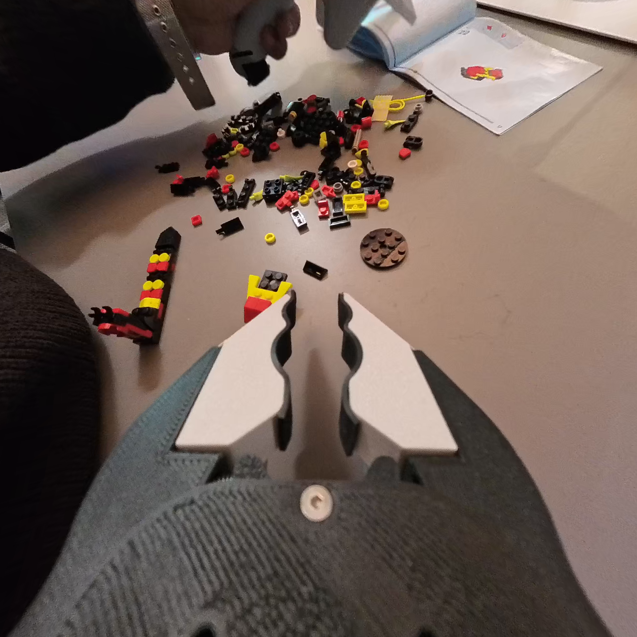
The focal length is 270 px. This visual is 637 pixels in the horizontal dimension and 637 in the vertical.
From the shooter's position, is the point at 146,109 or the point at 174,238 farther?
the point at 146,109

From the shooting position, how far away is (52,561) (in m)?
0.147

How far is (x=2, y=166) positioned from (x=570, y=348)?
17.72 inches

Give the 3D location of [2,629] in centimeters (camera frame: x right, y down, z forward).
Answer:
(-15.4, 15.2, 13.0)

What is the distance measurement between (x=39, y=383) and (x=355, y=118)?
293 mm

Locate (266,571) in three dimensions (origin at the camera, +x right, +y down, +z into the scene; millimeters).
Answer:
(-8, 40, 42)

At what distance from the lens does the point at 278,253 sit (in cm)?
20.3

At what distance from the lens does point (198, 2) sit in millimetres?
199

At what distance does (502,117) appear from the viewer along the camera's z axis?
0.211 metres

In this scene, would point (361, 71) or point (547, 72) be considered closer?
point (547, 72)

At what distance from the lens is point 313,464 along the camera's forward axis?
0.479 feet

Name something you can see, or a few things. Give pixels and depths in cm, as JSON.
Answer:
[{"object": "brown round plate", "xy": [383, 248], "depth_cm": 18.6}, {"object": "dark sleeve", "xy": [44, 379], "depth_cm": 14.7}, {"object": "booklet", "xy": [483, 70], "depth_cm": 23.4}]

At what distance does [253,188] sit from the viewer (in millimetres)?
234

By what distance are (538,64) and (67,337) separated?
16.33 inches

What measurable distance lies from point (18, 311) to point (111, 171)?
8.07 inches

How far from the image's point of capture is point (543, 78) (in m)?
0.218

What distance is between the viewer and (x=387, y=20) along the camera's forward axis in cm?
24.6
